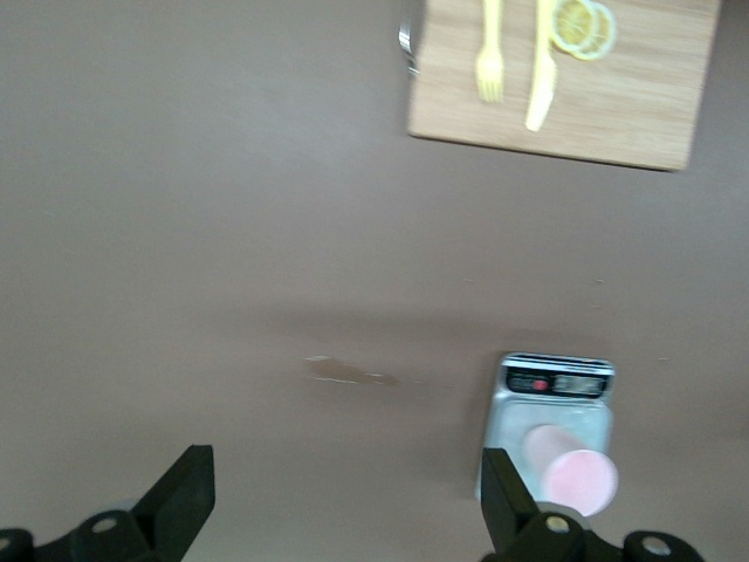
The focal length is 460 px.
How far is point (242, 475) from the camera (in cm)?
56.4
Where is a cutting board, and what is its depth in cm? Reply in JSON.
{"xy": [625, 108], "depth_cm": 51.9}
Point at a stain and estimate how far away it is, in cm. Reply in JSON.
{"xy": [329, 369], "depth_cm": 54.9}
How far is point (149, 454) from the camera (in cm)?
54.7
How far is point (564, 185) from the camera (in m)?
0.53
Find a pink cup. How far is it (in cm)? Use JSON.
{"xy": [578, 479], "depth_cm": 46.8}
